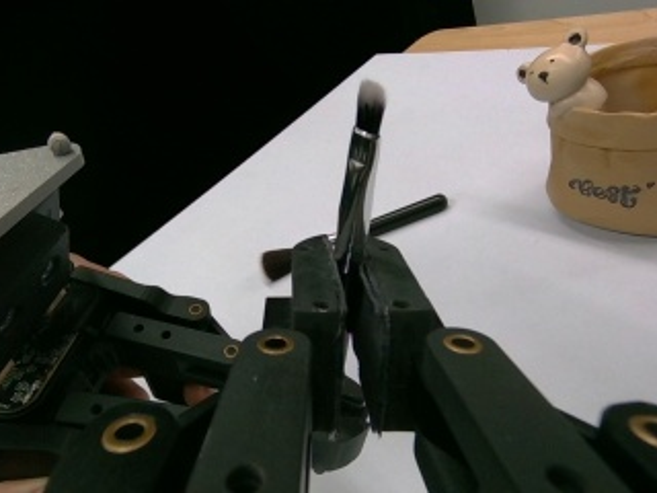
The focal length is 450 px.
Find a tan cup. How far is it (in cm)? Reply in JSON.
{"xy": [643, 169], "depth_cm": 20.2}
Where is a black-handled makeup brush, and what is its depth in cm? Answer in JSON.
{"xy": [430, 206], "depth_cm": 31.9}
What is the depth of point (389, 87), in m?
0.513
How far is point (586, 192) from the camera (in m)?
0.232
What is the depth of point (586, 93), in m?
0.207
